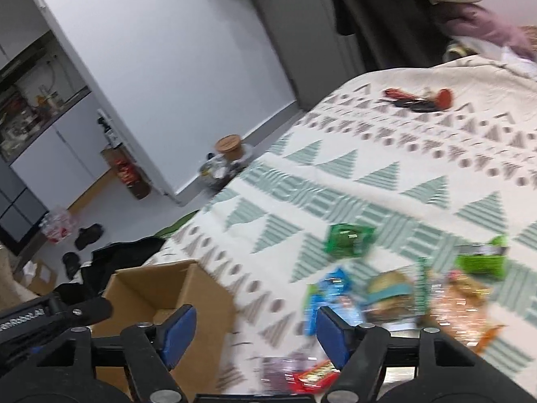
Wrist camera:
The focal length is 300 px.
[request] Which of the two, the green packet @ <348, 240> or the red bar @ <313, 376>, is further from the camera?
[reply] The green packet
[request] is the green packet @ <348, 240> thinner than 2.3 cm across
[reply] No
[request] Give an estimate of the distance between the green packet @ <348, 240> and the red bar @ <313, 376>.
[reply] 6.4 in
